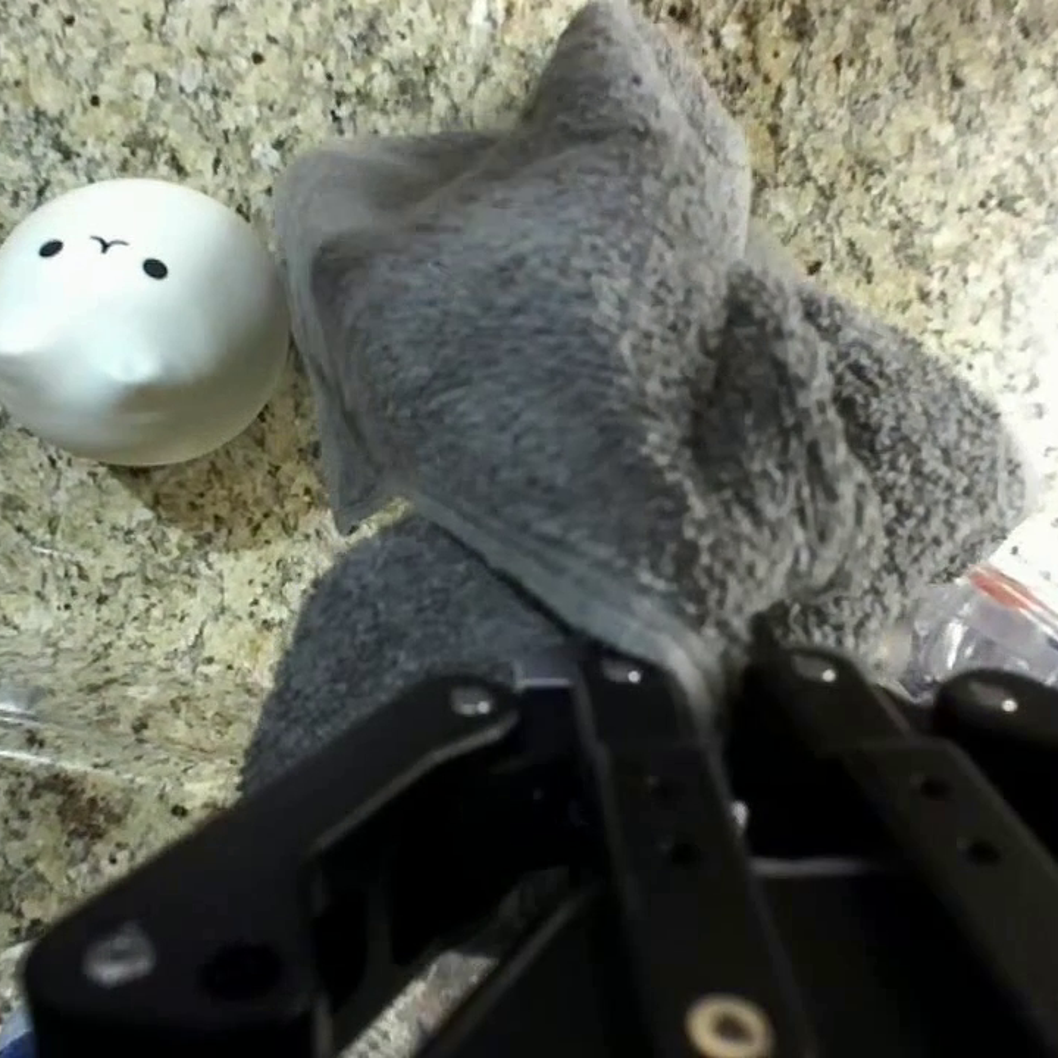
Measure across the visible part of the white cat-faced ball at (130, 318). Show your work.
True size ~ 11.1 cm
Opposite edges: (130, 178), (130, 466)
Size in pixels = 466 - 178 = 288 px
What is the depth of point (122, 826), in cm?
46.0
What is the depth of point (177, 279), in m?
0.387
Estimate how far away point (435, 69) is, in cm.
48.1
